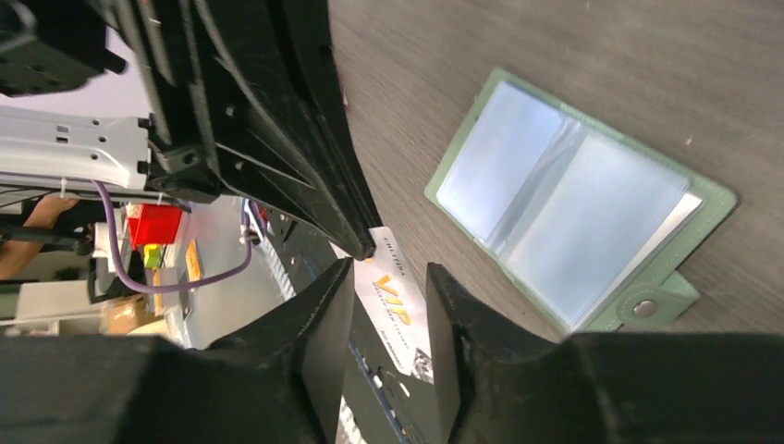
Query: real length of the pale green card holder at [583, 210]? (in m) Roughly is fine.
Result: roughly 0.17 meters
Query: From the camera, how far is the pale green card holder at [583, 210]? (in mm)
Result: roughly 214 millimeters
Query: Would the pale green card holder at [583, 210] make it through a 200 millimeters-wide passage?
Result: yes
